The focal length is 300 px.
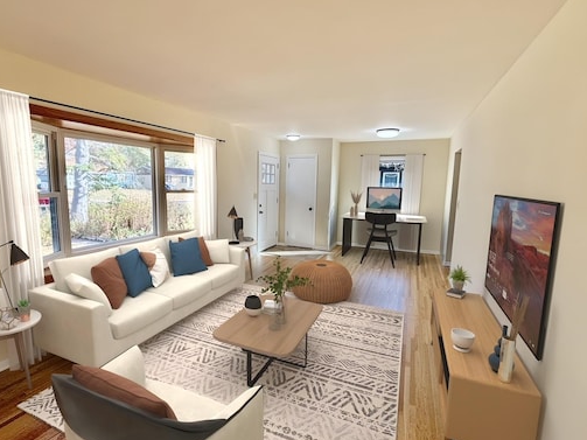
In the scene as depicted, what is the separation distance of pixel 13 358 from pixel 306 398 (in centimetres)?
232

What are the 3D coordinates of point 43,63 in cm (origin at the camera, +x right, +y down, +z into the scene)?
(-207, -129, 239)

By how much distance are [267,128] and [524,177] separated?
4.18m

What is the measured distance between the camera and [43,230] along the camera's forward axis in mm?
2674

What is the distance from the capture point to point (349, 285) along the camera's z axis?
12.8 feet

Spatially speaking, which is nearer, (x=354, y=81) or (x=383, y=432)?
(x=383, y=432)

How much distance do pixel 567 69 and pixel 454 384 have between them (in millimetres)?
1638

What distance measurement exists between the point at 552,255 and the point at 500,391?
707mm

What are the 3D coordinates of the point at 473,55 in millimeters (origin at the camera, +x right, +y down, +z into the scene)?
(1251, -1153, 2201)

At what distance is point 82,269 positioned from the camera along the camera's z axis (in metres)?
2.54

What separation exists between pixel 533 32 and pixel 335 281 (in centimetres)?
280

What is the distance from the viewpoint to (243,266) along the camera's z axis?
3.94 metres

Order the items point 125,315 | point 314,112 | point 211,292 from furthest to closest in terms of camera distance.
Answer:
point 314,112, point 211,292, point 125,315

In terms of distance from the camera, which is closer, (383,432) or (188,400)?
(188,400)

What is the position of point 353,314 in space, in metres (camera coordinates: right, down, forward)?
(0.67, 1.08, 3.47)

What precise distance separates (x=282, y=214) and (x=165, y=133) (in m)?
3.65

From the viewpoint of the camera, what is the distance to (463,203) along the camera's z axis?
3897 mm

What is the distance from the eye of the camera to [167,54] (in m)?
2.17

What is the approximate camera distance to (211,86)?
2.94 m

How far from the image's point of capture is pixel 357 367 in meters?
2.52

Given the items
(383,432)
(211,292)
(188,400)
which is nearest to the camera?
(188,400)

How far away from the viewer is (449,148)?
6017mm

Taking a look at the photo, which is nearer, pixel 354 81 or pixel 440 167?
pixel 354 81
